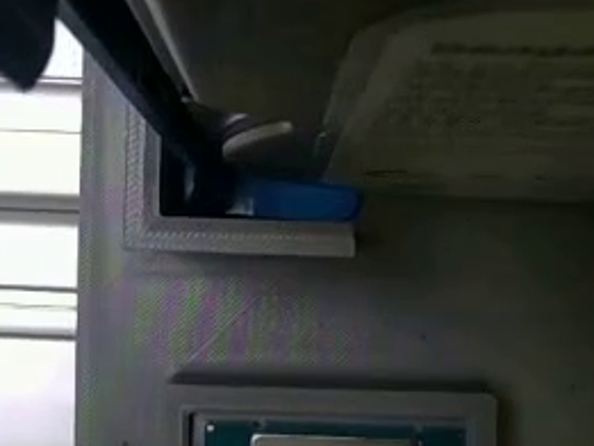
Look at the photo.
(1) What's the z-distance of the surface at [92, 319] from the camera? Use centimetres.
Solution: 16.0 centimetres
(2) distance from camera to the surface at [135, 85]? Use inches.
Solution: 2.9 inches
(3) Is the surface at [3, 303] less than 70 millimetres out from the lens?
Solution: No
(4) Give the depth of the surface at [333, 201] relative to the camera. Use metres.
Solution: 0.152 metres
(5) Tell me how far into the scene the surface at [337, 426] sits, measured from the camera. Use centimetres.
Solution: 15.2 centimetres
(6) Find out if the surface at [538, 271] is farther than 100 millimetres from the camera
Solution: Yes
